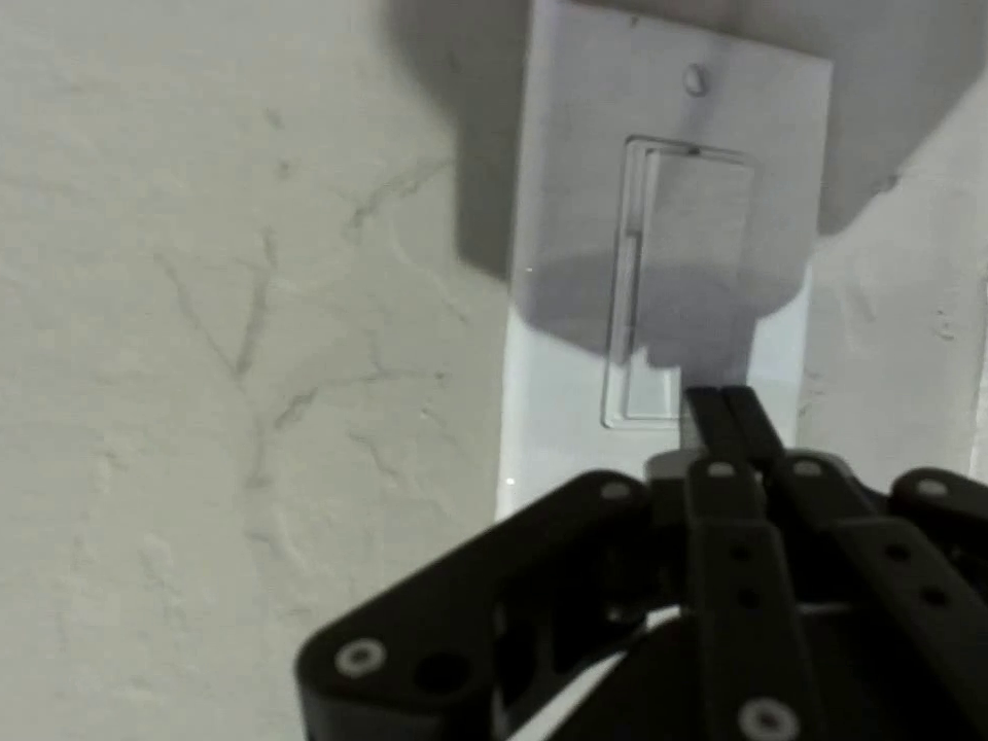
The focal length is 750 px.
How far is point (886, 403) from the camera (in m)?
0.215
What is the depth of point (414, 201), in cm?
16.1
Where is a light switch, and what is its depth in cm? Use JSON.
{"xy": [689, 183], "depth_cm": 18.1}
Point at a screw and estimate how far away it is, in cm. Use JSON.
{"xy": [359, 657], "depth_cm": 8.6}
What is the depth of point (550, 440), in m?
0.176
